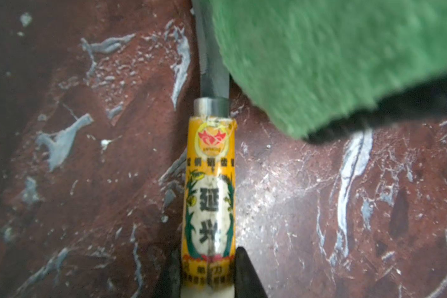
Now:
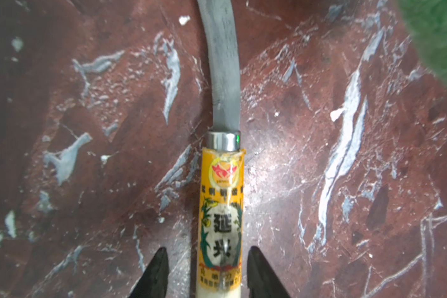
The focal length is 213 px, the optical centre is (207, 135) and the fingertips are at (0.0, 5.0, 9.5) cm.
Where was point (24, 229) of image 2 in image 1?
[0, 225]
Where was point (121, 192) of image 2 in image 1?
[121, 183]
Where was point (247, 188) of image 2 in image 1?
[259, 185]
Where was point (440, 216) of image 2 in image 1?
out of view
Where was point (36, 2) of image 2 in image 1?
out of view
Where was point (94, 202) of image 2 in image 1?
[88, 194]
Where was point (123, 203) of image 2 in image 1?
[122, 196]
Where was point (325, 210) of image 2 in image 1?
[344, 214]
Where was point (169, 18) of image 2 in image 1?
[180, 8]
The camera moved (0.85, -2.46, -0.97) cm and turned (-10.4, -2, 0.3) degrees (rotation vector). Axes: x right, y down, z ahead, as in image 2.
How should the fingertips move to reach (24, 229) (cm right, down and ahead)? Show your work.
Match in image 1: (0, 225)
Lens distortion: small
With the camera's turn undone = (0, 225) rotated by (10.4, 2, -0.3) degrees = (25, 181)
Parallax in y = 181 − 229 = -48 px
Pixels from centre = 181 − 135 = 46 px
Depth = (focal length × move down − pixels from centre × move ahead) / parallax = (213 × (-2.46) − 46 × (-0.97)) / (-48) = (-523.98 − (-44.62)) / (-48) = -479.36 / (-48) = 10.0 cm
Right of the camera ≈ -8.6 cm
Down from the camera ≈ 4.2 cm
Offset = (right, down, depth) − fingertips = (-8.6, 4.2, 10.0) − (0.0, 5.0, 9.5) = (-8.6, -0.8, 0.5) cm
Between the fingers? no
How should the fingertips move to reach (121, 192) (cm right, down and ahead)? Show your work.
Match in image 1: (121, 183)
Lens distortion: small
With the camera's turn undone = (121, 183) rotated by (10.4, 2, -0.3) degrees = (132, 144)
Parallax in y = 144 − 192 = -48 px
Pixels from centre = 144 − 135 = 9 px
Depth = (focal length × move down − pixels from centre × move ahead) / parallax = (213 × (-2.46) − 9 × (-0.97)) / (-48) = (-523.98 − (-8.73)) / (-48) = -515.25 / (-48) = 10.7 cm
Right of the camera ≈ -4.3 cm
Down from the camera ≈ 2.7 cm
Offset = (right, down, depth) − fingertips = (-4.3, 2.7, 10.7) − (0.0, 5.0, 9.5) = (-4.3, -2.3, 1.2) cm
Between the fingers? no
